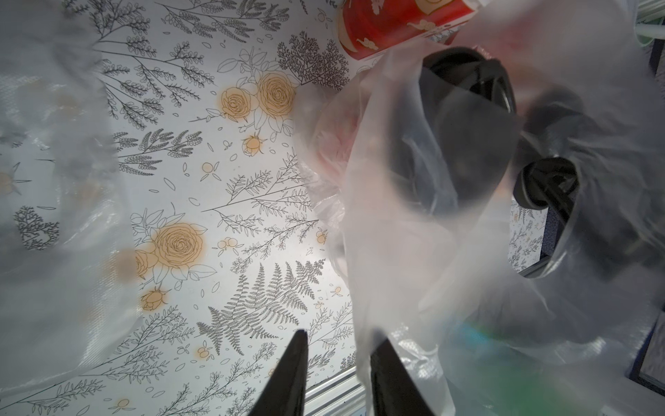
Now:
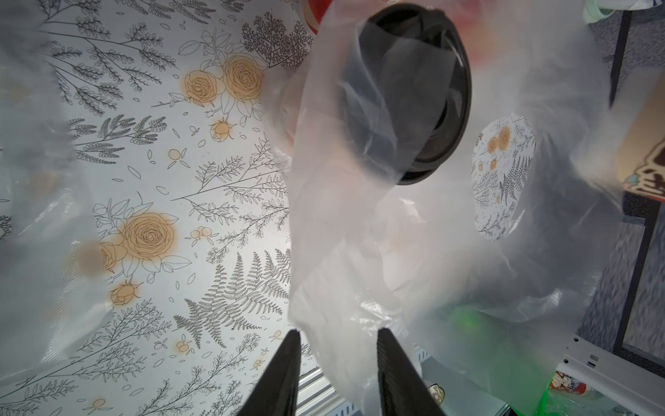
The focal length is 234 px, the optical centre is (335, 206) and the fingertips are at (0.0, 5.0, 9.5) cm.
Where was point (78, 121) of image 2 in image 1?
[122, 134]
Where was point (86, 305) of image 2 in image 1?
[120, 311]
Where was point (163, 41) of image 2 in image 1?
[204, 58]
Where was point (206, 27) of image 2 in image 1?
[245, 46]
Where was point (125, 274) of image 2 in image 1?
[155, 280]
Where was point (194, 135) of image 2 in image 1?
[227, 149]
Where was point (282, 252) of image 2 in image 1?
[302, 265]
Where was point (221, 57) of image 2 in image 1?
[256, 74]
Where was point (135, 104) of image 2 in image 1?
[175, 119]
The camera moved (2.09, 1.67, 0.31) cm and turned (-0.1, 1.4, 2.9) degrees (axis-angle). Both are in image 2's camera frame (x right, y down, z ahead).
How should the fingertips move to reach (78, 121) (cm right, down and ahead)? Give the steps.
Match in image 1: (122, 134)
Lens distortion: small
Corrected for the turn = (122, 134) rotated by (0.1, -1.4, -2.9) degrees = (108, 143)
Disparity in x = 108 − 78 = 30 px
Pixels from centre = 108 − 335 = -227 px
Depth = (focal length × move right − pixels from centre × move ahead) ÷ disparity = (234 × 2.09 − (-227) × 0.31) ÷ 30 = (489.06 − (-70.37)) ÷ 30 = 559.43 ÷ 30 = 18.6 cm
Right of the camera ≈ -20.5 cm
Down from the camera ≈ -6.4 cm
From the fingertips = (right, down, depth) − fingertips = (-20.5, -6.4, 18.6) − (0.0, 5.0, 9.5) = (-20.5, -11.4, 9.1) cm
Between the fingers? no
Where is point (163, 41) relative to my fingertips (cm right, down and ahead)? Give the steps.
Match in image 1: (204, 58)
Lens distortion: small
Corrected for the turn = (204, 58) rotated by (0.1, -1.4, -2.9) degrees = (189, 62)
Disparity in x = 189 − 163 = 26 px
Pixels from centre = 189 − 335 = -146 px
Depth = (focal length × move right − pixels from centre × move ahead) ÷ disparity = (234 × 2.09 − (-146) × 0.31) ÷ 26 = (489.06 − (-45.26)) ÷ 26 = 534.32 ÷ 26 = 20.6 cm
Right of the camera ≈ -15.2 cm
Down from the camera ≈ -13.7 cm
From the fingertips = (right, down, depth) − fingertips = (-15.2, -13.7, 20.6) − (0.0, 5.0, 9.5) = (-15.2, -18.7, 11.1) cm
Between the fingers? no
